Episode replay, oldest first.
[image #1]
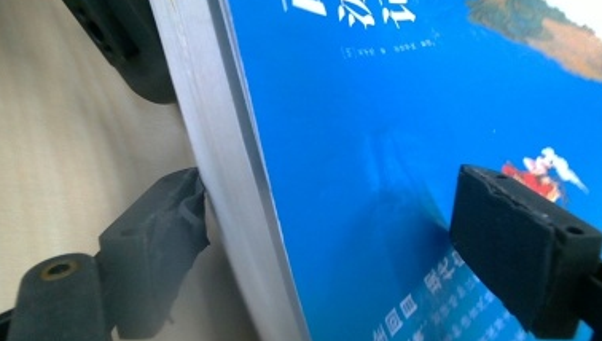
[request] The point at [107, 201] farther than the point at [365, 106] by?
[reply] 2.2 centimeters
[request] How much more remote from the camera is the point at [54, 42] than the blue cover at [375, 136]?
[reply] 4.6 centimeters
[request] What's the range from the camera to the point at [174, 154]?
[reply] 13.0 centimeters
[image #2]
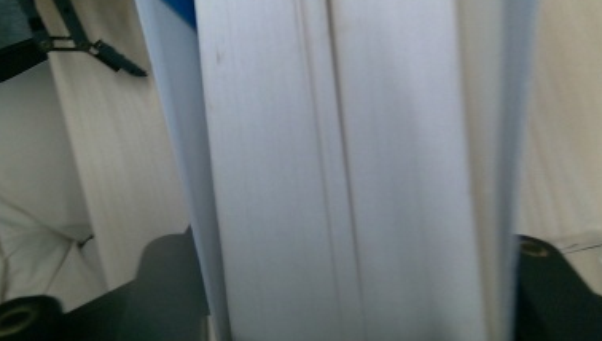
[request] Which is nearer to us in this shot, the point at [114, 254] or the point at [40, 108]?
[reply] the point at [114, 254]
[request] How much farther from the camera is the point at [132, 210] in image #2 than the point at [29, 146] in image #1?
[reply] 16.9 centimeters
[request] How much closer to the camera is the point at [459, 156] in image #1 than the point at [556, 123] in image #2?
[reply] 17.8 centimeters
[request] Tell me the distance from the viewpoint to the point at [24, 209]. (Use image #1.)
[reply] 10.7 centimeters
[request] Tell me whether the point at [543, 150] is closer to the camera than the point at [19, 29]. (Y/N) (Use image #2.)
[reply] Y
